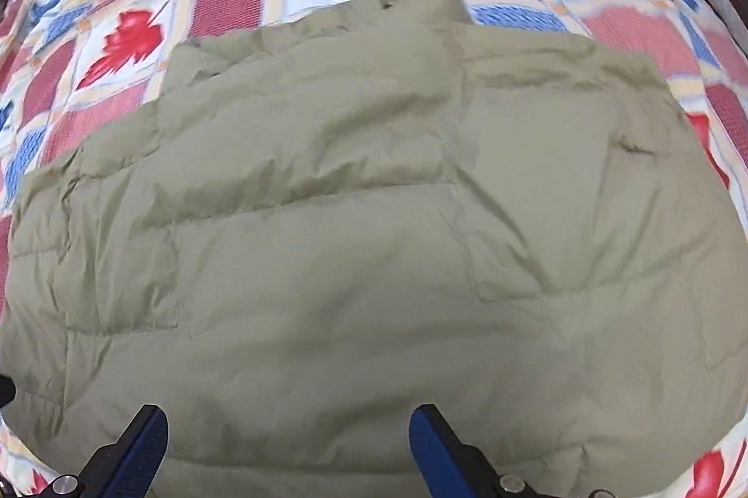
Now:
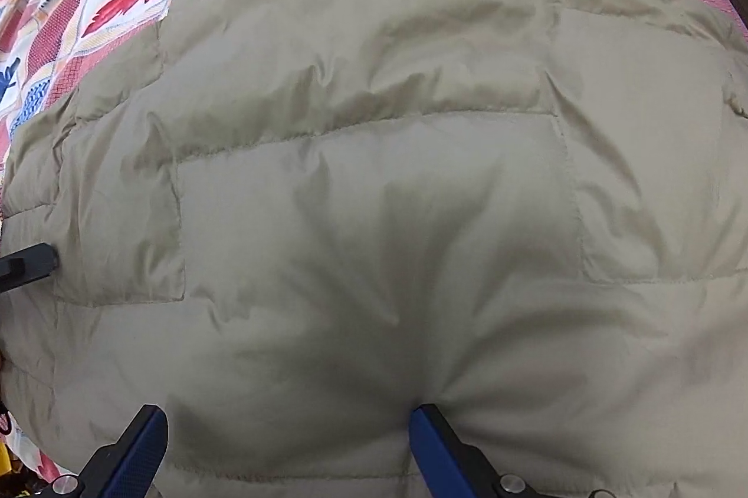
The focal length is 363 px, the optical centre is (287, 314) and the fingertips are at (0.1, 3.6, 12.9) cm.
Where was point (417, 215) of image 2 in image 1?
[347, 265]
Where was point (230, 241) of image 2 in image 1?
[217, 284]
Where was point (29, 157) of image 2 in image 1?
[37, 204]
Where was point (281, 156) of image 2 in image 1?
[252, 222]
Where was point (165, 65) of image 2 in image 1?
[162, 139]
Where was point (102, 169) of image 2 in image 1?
[115, 224]
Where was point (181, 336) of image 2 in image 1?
[179, 355]
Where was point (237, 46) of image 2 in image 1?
[221, 137]
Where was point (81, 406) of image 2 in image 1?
[88, 419]
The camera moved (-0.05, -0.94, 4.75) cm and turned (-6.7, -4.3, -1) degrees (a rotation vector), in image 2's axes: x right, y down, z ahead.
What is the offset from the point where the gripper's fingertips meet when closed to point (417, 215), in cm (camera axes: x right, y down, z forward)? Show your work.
Same point in image 1: (347, 265)
Lens distortion: too large to triangulate
Depth ~ 9.5 cm
Right of the camera ~ 3.7 cm
Down from the camera ~ -2.8 cm
From the fingertips = (right, down, depth) - fingertips = (3.7, -2.8, 9.5) - (0.1, 3.6, 12.9) = (3.6, -6.4, -3.4) cm
Would closing now pinch that exact spot? no
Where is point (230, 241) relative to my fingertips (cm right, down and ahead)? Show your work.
Same point in image 1: (217, 284)
Lens distortion: small
Corrected for the turn = (217, 284) rotated by (6.7, 4.3, 1) degrees = (245, 240)
Shift in x = 245 - 230 = 15 px
Pixels from centre = 245 - 287 = -42 px
Depth = (focal length * move right - pixels from centre * move ahead) / shift = (363 * (-0.05) - (-42) * 4.75) / 15 = (-18.15 - (-199.5)) / 15 = 181.35 / 15 = 12.1 cm
Right of the camera = (x - centre x) * depth / focal length = (230 - 287) * 12.1 / 363 = -1.9 cm
Down from the camera = (y - centre y) * depth / focal length = (241 - 314) * 12.1 / 363 = -2.4 cm
From the fingertips = (right, down, depth) - fingertips = (-1.9, -2.4, 12.1) - (0.1, 3.6, 12.9) = (-2.0, -6.0, -0.8) cm
Would closing now pinch that exact spot? no
